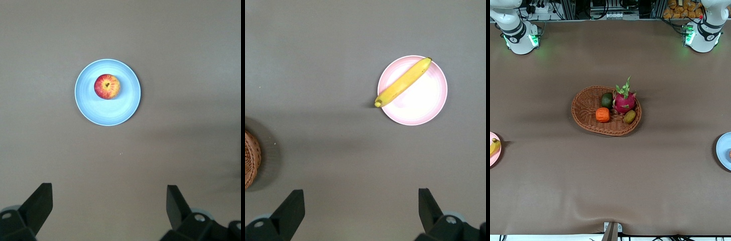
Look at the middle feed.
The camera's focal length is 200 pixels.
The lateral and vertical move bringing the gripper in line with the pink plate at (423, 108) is 160 mm to the right and 50 mm up.
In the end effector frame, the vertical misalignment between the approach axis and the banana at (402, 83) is 120 mm up.
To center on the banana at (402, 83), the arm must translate right.
